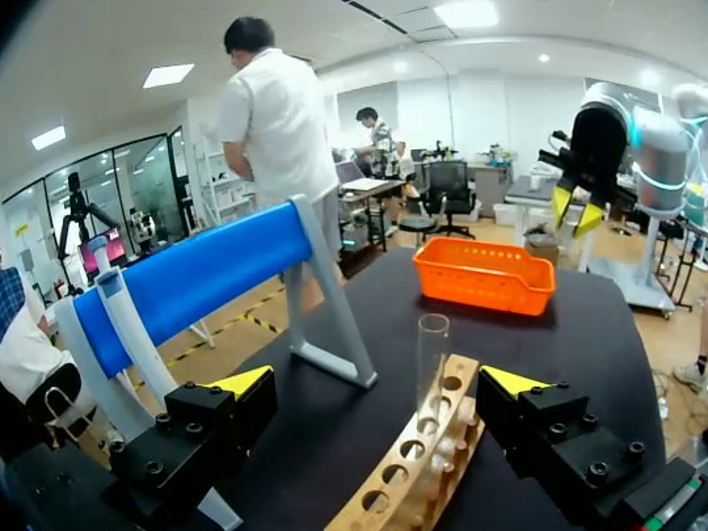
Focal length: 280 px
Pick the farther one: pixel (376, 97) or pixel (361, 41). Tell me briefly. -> Probably pixel (376, 97).
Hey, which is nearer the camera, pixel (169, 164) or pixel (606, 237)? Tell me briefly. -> Should be pixel (606, 237).
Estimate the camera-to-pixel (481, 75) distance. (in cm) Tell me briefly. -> The depth is 369cm.
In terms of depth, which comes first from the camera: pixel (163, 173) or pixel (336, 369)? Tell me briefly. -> Pixel (336, 369) is nearer.
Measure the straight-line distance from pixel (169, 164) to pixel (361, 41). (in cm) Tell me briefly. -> Approximately 427cm.
